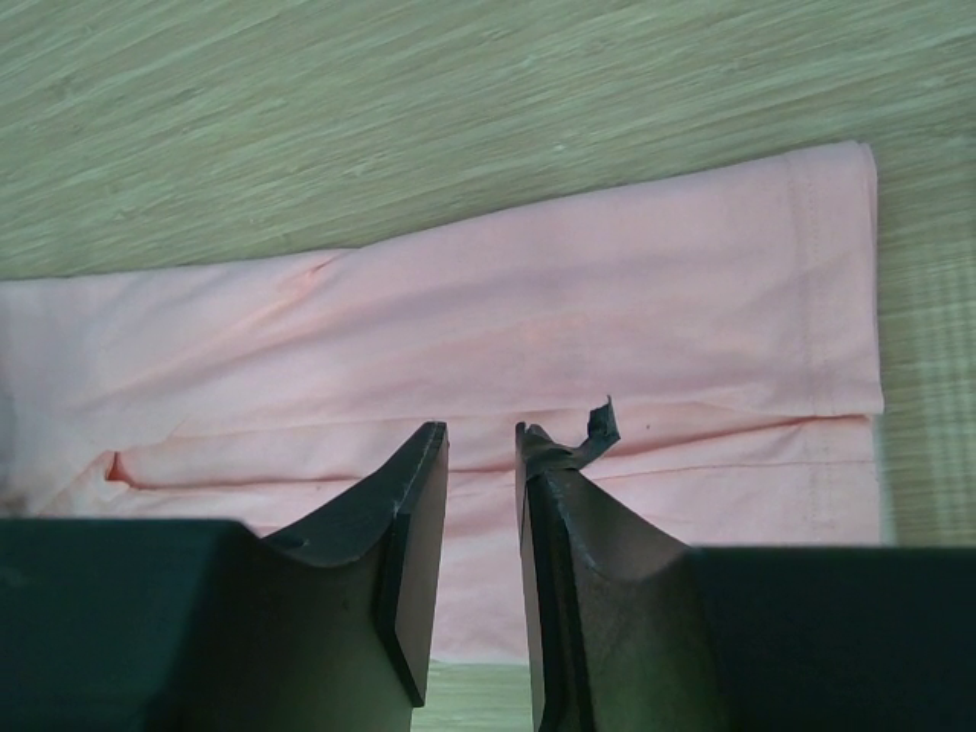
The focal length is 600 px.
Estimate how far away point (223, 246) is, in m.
0.332
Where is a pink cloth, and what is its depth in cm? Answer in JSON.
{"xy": [238, 389], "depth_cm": 33.7}
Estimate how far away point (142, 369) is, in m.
0.358
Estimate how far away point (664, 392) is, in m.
0.267
